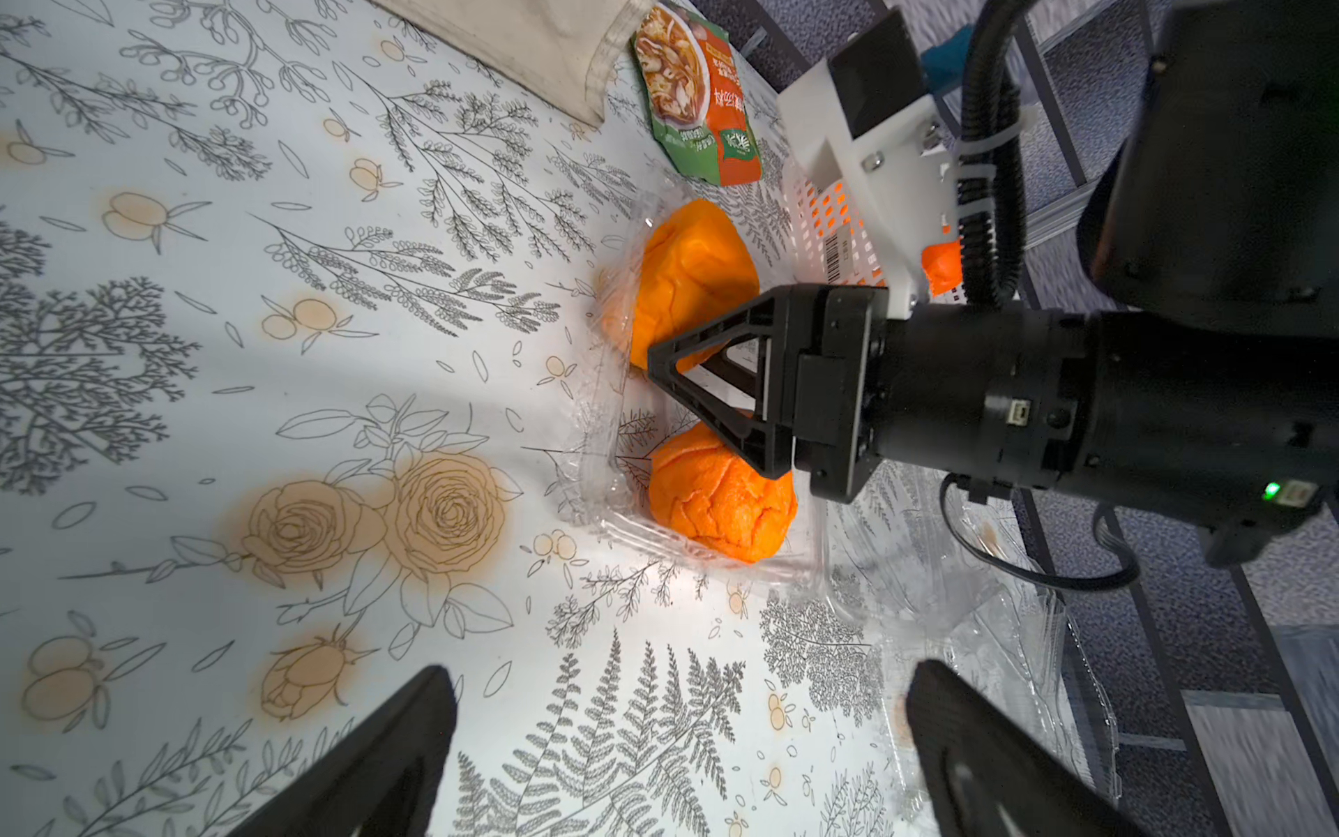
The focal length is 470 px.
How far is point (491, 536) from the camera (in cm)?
17.7
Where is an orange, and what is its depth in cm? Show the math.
Position in the image: (713, 501)
Endpoints: (652, 459), (788, 526)
Size in the image = sqrt((788 - 652)**2 + (526 - 459)**2) = 152 px
True size ~ 6.6 cm
Distance from the camera = focal length * true size / size in the image = 470 * 6.6 / 152 = 20.4 cm
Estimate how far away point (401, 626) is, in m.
0.150
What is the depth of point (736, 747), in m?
0.225
